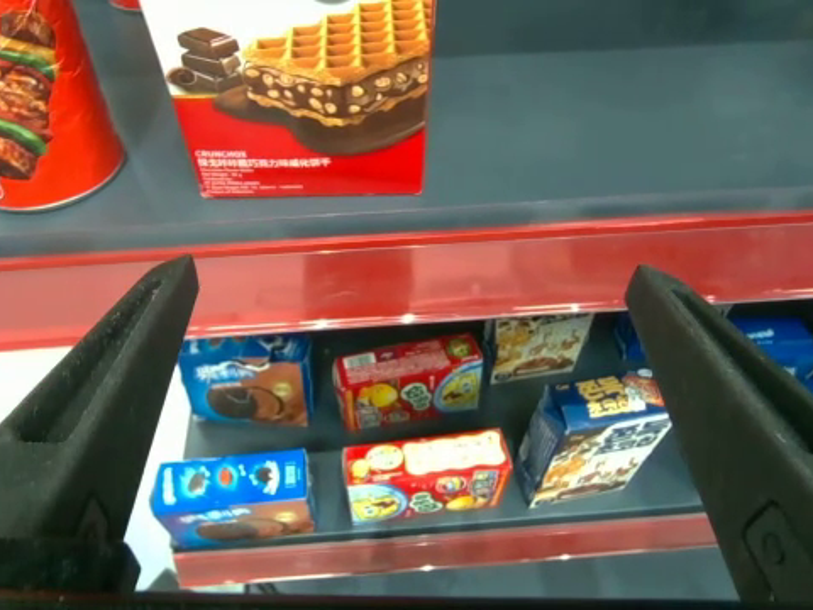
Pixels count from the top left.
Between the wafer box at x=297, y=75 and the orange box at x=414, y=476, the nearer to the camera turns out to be the wafer box.
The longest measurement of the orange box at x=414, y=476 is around 138 millimeters.
